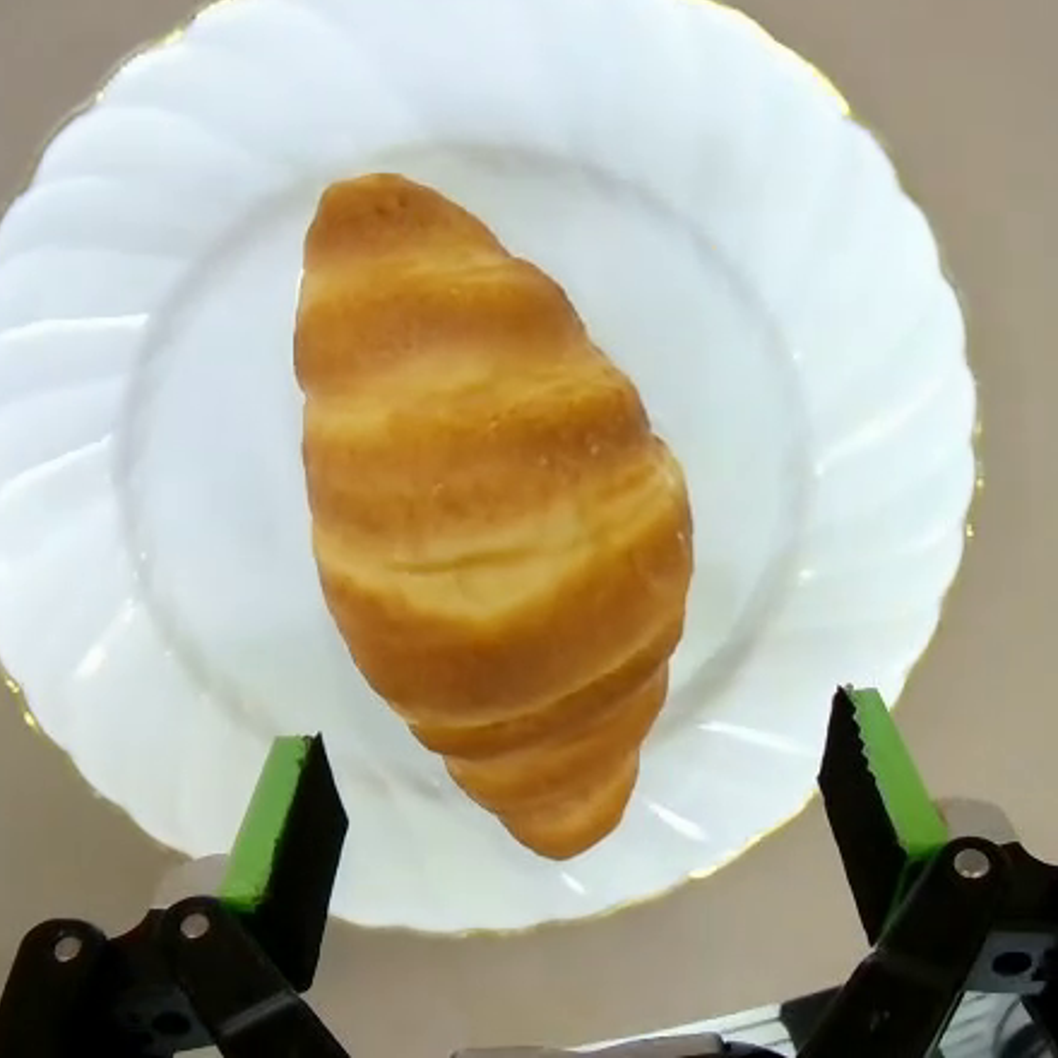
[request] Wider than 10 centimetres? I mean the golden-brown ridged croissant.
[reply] No.
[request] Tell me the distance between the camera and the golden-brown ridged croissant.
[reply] Approximately 13.8 centimetres.
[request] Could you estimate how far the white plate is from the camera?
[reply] The depth is 15.5 centimetres.
